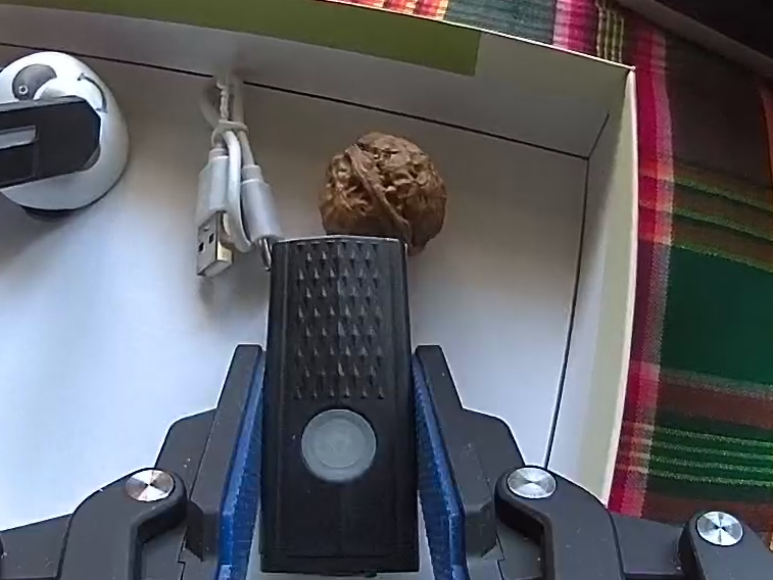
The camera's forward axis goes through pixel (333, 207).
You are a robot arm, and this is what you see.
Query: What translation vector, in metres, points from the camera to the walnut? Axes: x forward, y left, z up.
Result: 0.129, -0.011, 0.002
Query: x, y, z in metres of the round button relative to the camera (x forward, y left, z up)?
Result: 0.101, -0.001, -0.041
